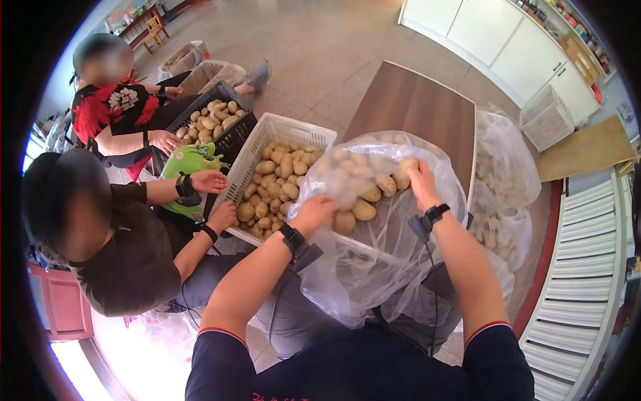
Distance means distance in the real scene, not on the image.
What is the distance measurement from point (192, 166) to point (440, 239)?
28.62 inches

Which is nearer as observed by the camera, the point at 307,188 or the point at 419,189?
the point at 419,189

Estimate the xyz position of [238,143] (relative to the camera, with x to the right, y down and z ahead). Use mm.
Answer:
(-436, -301, 817)

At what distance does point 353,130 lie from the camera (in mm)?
738

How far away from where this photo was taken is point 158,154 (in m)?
0.667

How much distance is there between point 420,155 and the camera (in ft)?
1.705

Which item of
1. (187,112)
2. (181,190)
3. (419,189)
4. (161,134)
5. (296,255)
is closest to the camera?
(296,255)

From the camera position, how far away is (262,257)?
33.9cm

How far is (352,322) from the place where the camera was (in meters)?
0.435

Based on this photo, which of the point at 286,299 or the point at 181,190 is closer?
the point at 286,299

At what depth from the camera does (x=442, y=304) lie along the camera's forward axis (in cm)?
42.8

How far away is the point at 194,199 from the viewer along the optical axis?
513 millimetres

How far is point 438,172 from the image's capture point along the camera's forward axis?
0.480 metres

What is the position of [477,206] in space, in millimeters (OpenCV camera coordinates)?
(716, -18, 861)

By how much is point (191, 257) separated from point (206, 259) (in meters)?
0.061

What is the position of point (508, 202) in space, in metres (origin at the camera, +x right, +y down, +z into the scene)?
(0.948, -0.043, 0.831)

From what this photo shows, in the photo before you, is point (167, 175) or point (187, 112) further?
point (187, 112)

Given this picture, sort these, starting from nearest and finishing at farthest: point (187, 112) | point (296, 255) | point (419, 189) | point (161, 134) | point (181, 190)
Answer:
point (296, 255) < point (419, 189) < point (181, 190) < point (161, 134) < point (187, 112)

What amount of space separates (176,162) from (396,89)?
0.927 metres

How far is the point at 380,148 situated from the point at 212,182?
21.50 inches

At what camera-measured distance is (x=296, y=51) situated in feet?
4.079

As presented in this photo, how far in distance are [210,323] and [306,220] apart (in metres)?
0.274

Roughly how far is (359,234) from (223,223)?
437 millimetres
